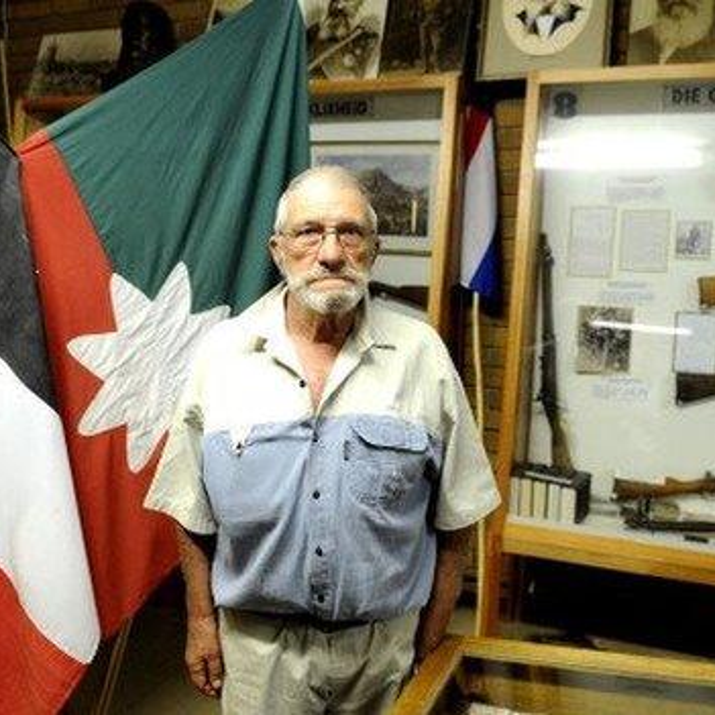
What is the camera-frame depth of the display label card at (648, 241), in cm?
263.9
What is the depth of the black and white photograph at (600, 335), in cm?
268.9
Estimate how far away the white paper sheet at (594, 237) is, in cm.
269.3
